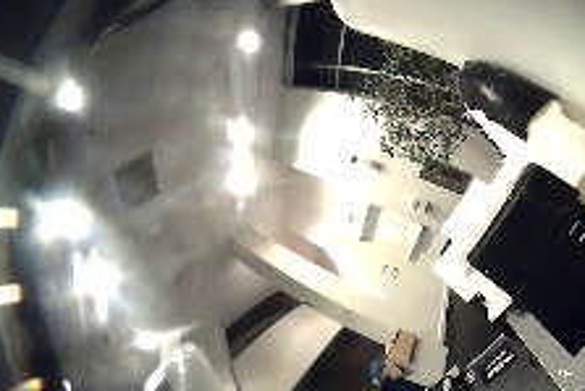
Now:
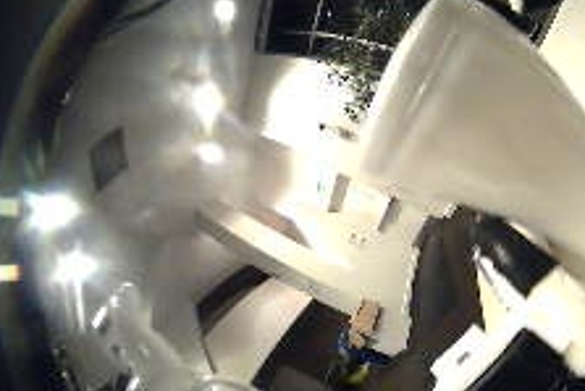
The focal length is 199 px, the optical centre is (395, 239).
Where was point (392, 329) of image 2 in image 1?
[429, 360]
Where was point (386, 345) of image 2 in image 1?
[423, 376]
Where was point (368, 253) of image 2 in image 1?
[401, 283]
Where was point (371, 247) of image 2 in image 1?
[403, 278]
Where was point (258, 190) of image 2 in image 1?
[290, 219]
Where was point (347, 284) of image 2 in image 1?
[381, 314]
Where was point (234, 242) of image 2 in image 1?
[266, 269]
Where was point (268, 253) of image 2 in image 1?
[301, 281]
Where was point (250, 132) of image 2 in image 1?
[281, 163]
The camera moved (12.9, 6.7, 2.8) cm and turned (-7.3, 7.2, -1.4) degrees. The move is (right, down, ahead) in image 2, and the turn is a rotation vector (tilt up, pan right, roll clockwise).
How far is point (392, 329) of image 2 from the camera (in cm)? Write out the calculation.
Same point in image 1: (429, 360)
Lens distortion: too large to triangulate
Estimated depth: about 265.8 cm
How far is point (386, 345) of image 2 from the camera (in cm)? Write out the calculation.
Same point in image 1: (423, 376)
Lens distortion: too large to triangulate
Estimated depth: about 259.5 cm
